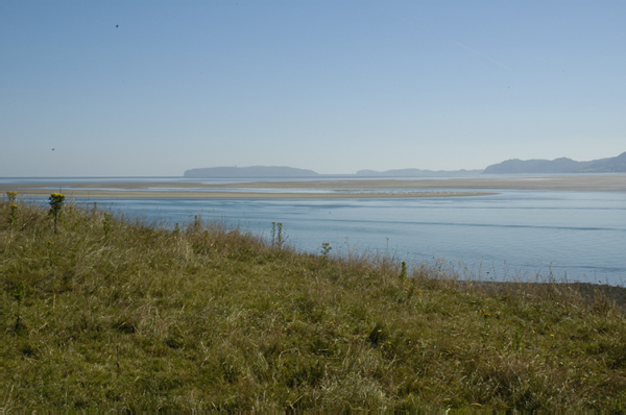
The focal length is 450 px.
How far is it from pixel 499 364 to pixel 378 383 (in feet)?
5.68

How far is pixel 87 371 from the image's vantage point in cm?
523

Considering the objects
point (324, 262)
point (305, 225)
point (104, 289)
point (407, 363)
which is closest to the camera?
point (407, 363)

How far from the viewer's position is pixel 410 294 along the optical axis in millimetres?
9516

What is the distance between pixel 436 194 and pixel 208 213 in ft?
116

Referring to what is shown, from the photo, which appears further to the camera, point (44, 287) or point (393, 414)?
point (44, 287)

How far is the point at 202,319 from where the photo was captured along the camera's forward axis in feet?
22.2

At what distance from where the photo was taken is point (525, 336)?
24.5 ft

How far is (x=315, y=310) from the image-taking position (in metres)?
7.50

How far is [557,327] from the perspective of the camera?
8.01m

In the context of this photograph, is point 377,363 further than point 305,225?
No

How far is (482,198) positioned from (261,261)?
148ft

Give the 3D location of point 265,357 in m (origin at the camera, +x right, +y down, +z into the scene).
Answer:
(-0.63, 1.98, 5.93)

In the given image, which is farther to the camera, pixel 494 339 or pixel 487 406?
pixel 494 339

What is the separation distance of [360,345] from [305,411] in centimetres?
146

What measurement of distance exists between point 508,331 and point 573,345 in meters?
0.96

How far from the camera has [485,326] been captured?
745 centimetres

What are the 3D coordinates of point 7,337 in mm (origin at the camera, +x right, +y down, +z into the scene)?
(-3886, 1654, 5703)

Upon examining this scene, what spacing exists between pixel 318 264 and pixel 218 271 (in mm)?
2815

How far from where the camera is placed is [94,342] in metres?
5.89

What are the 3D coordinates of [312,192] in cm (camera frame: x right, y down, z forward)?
(-8, -218, 6462)

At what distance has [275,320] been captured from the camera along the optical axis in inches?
275

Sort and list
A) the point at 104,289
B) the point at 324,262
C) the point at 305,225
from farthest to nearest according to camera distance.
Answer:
the point at 305,225, the point at 324,262, the point at 104,289
